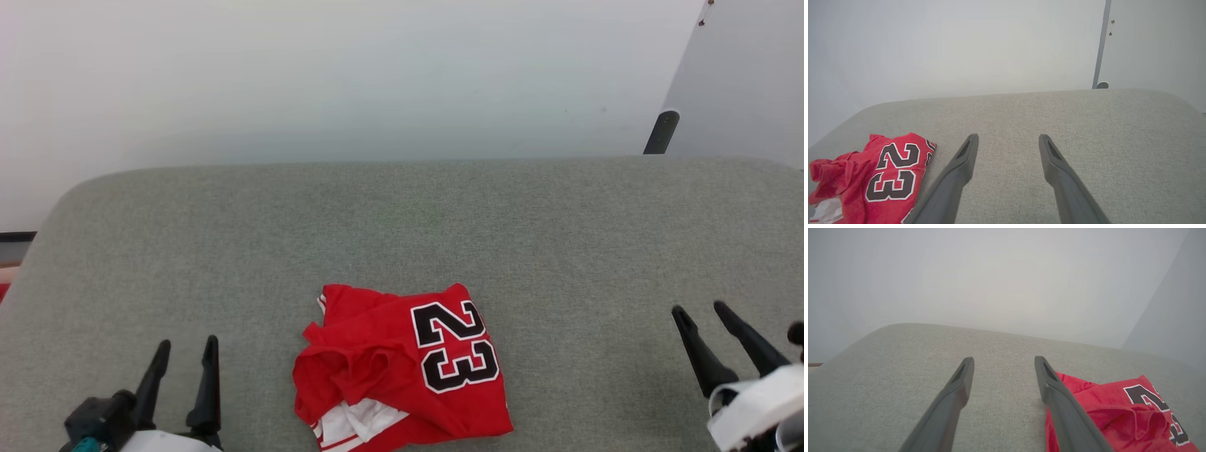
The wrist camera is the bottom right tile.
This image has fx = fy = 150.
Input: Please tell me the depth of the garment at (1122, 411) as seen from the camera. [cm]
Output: Looks like 15.3 cm.
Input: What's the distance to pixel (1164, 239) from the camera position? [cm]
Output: The depth is 48.7 cm.
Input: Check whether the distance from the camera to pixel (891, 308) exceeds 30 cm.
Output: Yes
